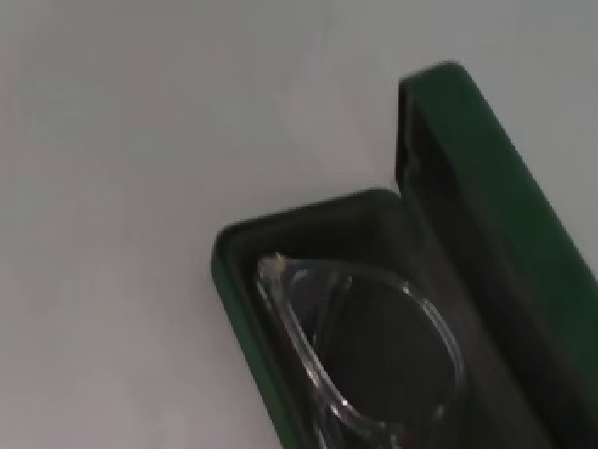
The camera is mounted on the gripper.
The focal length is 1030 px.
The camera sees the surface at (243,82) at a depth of 14 inches.
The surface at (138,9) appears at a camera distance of 14 inches.
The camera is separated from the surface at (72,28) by 14 inches.
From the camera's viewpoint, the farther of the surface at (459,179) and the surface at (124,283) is the surface at (124,283).
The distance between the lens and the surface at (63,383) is 11 inches.
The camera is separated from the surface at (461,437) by 11 inches.
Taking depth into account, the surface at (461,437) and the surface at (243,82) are 6 inches apart.
